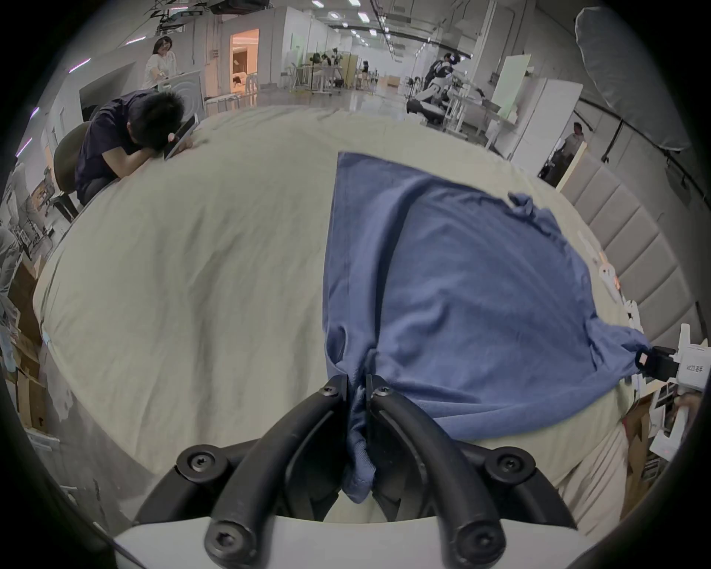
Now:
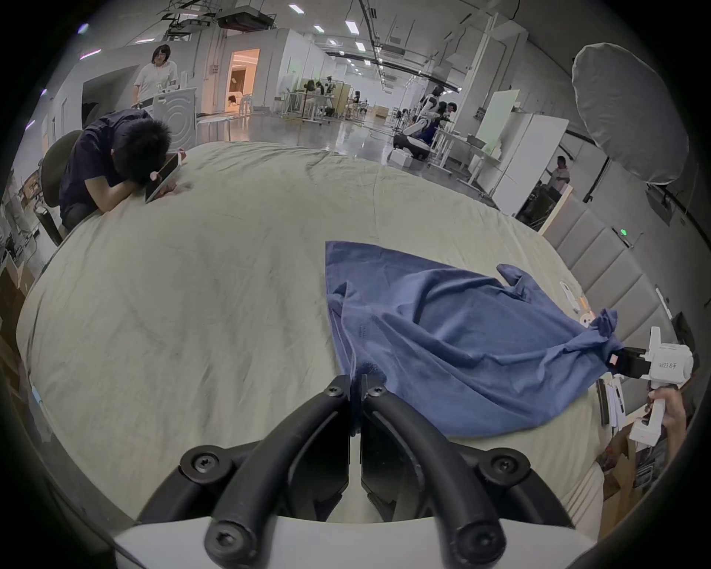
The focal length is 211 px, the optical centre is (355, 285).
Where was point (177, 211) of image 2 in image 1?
[197, 158]
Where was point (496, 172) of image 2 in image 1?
[514, 136]
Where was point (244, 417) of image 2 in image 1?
[246, 294]
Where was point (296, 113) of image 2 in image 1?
[305, 86]
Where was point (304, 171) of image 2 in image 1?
[315, 121]
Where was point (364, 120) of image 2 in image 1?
[376, 89]
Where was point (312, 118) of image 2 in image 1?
[322, 90]
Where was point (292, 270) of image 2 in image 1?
[305, 183]
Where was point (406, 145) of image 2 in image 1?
[419, 109]
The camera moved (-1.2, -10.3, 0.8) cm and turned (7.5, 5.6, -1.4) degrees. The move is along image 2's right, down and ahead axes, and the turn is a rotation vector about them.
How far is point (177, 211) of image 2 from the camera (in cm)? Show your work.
Same point in image 1: (197, 158)
Lens distortion: too large to triangulate
Depth ~ 33.6 cm
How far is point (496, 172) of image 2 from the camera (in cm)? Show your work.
Same point in image 1: (514, 136)
Lens distortion: too large to triangulate
Depth ~ 275.8 cm
